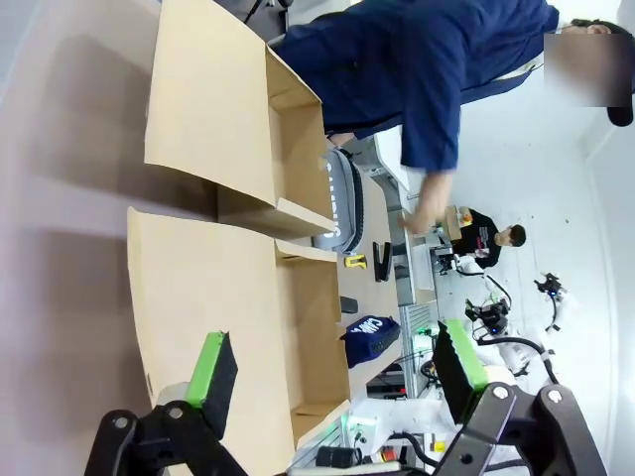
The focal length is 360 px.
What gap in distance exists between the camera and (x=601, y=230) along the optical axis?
9.274 ft

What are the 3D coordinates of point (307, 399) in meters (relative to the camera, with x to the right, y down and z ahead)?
(-0.017, 0.249, 0.539)

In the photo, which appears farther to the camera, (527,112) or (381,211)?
(527,112)

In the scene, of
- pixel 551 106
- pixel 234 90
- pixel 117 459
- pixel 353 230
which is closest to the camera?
pixel 117 459

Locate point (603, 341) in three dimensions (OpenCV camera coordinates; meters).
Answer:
(2.828, 0.972, 2.657)

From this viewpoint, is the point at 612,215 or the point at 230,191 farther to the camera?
the point at 612,215

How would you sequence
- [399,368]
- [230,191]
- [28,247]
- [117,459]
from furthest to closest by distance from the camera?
1. [399,368]
2. [230,191]
3. [28,247]
4. [117,459]

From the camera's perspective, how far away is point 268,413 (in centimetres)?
31.2

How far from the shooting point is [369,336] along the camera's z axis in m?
0.74

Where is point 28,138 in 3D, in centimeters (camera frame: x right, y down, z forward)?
(-23.4, -8.5, 21.5)

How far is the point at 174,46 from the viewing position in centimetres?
26.6

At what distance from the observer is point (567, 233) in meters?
2.99

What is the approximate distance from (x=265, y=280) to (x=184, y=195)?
0.14m

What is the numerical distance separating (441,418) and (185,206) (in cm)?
92.5

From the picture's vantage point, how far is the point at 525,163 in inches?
127.02

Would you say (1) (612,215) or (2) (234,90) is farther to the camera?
(1) (612,215)

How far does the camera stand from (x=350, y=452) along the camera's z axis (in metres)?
0.82

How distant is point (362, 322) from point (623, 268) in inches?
127.92

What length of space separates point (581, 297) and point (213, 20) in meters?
3.79

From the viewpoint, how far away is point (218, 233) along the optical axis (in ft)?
0.97

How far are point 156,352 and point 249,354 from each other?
0.11 metres

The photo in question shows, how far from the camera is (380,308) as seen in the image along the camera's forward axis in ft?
3.29

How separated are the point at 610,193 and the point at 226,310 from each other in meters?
3.81
